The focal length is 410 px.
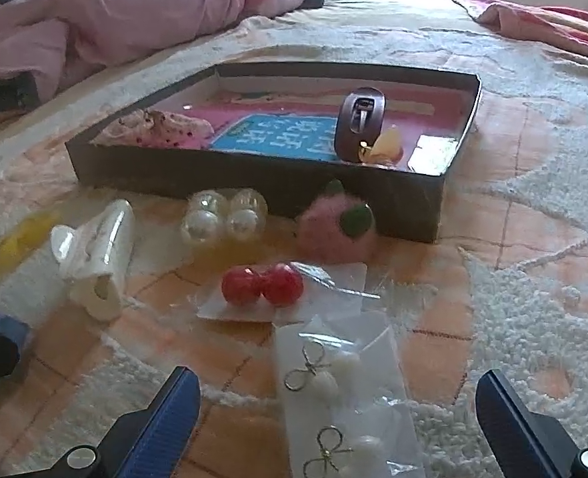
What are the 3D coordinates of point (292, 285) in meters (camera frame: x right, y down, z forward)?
(-0.001, 0.018, 0.159)

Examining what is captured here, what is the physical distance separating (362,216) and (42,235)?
0.215 metres

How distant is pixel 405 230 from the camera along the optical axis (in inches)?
8.07

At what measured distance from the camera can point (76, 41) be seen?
699mm

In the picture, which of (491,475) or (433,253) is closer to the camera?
(491,475)

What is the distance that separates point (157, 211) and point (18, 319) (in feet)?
0.386

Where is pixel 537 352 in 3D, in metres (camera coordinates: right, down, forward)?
(0.093, 0.043, 0.133)

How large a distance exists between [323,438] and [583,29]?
1165 mm

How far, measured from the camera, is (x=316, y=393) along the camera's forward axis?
0.122m

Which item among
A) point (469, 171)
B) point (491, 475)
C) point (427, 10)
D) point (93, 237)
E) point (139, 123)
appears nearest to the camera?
point (491, 475)

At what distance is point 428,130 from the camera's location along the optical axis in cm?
32.0

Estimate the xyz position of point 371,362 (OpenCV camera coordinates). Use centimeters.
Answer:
(2.4, 3.9, 12.5)

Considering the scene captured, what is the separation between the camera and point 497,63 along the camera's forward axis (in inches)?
19.85

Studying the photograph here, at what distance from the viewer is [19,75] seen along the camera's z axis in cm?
61.1

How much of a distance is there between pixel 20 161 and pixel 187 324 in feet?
1.285

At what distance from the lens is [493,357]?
0.134 metres

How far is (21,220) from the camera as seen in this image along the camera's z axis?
0.925ft

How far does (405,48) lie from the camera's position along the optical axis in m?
0.575

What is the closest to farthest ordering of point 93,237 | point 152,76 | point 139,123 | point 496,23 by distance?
point 93,237 < point 139,123 < point 152,76 < point 496,23

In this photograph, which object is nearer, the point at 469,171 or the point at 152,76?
the point at 469,171

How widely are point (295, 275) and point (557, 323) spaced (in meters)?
0.112

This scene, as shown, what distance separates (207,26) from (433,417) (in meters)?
0.948

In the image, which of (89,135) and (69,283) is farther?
(89,135)
